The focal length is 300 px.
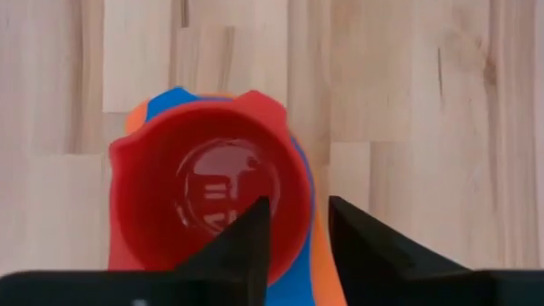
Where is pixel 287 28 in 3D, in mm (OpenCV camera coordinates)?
(9, -73, 174)

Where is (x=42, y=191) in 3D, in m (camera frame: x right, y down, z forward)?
(-0.145, 0.025, 0.184)

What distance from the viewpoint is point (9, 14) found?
0.618ft

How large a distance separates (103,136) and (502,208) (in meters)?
0.24

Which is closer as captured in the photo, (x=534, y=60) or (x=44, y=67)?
(x=534, y=60)

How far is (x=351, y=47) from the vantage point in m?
0.17

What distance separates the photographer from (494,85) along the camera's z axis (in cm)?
16.4

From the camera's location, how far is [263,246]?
0.08 meters

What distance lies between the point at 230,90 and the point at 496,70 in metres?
0.15

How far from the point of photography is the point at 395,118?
0.553ft

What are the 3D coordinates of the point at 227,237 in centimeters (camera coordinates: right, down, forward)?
(-1.1, 2.1, 7.1)

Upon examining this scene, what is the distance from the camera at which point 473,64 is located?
0.17 meters

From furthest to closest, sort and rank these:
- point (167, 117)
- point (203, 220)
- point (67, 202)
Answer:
point (67, 202), point (203, 220), point (167, 117)

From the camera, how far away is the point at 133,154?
102 millimetres

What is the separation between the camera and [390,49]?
16.9 centimetres

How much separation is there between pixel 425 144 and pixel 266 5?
12.4 centimetres

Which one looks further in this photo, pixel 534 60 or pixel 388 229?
pixel 534 60

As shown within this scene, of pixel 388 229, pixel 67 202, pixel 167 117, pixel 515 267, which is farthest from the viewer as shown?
pixel 67 202

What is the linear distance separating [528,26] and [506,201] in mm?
99

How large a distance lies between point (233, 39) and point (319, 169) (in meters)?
0.09

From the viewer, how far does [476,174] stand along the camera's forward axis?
0.16 metres

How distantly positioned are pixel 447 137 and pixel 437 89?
2.8 cm
